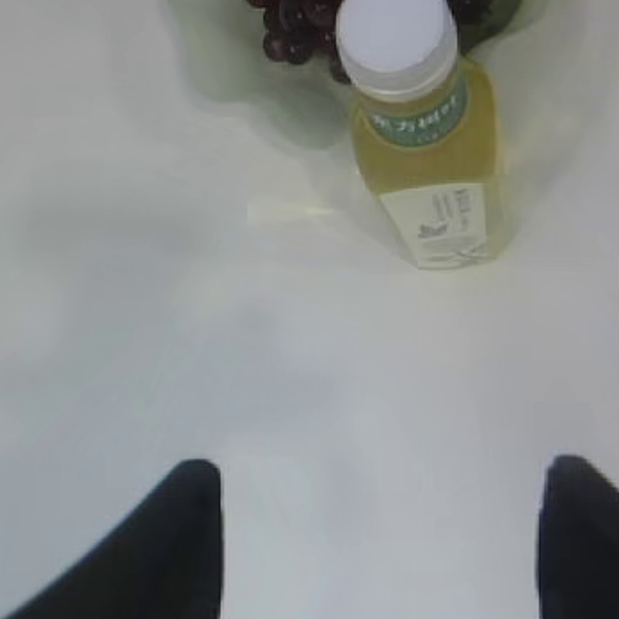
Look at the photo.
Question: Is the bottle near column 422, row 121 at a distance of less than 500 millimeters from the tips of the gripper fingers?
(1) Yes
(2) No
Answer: 1

